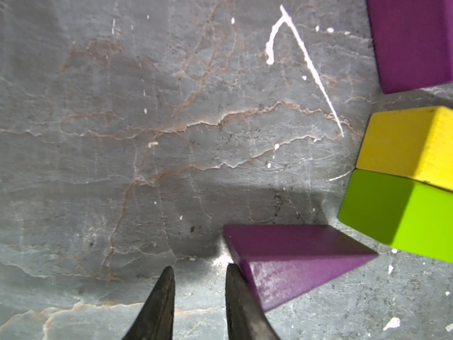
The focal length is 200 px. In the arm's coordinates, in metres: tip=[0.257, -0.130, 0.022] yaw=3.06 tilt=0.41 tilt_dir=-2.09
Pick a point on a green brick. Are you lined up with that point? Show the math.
Green brick: at (432, 224)
Where the gripper would land: (196, 267)
Offset right in the picture ≈ 0.100 m
Offset up in the picture ≈ 0.027 m
Picture right, in the arm's axes = (cos(yaw), sin(yaw)) = (cos(3.06), sin(3.06)) = (-0.997, 0.082)
Picture up, in the arm's axes = (-sin(yaw), cos(yaw)) = (-0.082, -0.997)
Move = offset right * picture right + offset up * picture up = 0.100 * (-0.997, 0.082) + 0.027 * (-0.082, -0.997) = (-0.102, -0.019) m
Target = tip + move = (0.257, -0.130) + (-0.102, -0.019) = (0.155, -0.149) m
Length of the move = sqrt((-0.102)^2 + (-0.019)^2) = 0.104 m
Lined up (within 0.02 m)? 0.104 >= 0.02, so no
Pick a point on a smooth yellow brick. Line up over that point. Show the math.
Smooth yellow brick: at (422, 144)
Where the gripper would land: (196, 267)
Offset right in the picture ≈ 0.091 m
Offset up in the picture ≈ 0.060 m
Picture right, in the arm's axes = (cos(yaw), sin(yaw)) = (cos(3.06), sin(3.06)) = (-0.997, 0.082)
Picture up, in the arm's axes = (-sin(yaw), cos(yaw)) = (-0.082, -0.997)
Move = offset right * picture right + offset up * picture up = 0.091 * (-0.997, 0.082) + 0.060 * (-0.082, -0.997) = (-0.096, -0.052) m
Target = tip + move = (0.257, -0.130) + (-0.096, -0.052) = (0.161, -0.182) m
Length of the move = sqrt((-0.096)^2 + (-0.052)^2) = 0.109 m
Already lined up (within 0.02 m)? 0.109 >= 0.02, so no
